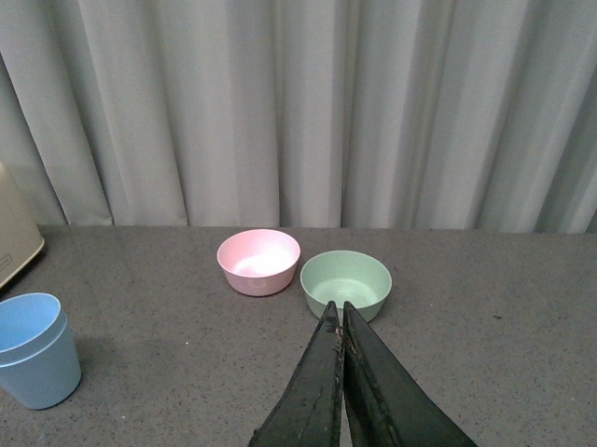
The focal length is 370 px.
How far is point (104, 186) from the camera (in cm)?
67.1
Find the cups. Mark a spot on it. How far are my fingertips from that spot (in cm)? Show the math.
Where the fingertips would meet: pixel (328, 311), depth ≈ 10.0 cm
Cups: pixel (34, 350), depth ≈ 33.4 cm
Forward = object depth − fingertip depth = 33.4 − 10.0 = 23.4 cm
Right of the fingertips ≈ -24.8 cm
Down from the fingertips ≈ 8.9 cm
Straight-line distance = √(forward² + right² + down²) = √(23.4² + (-24.8)² + 8.9²) = 35.2 cm
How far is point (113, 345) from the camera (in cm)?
44.6
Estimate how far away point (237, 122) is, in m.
0.579
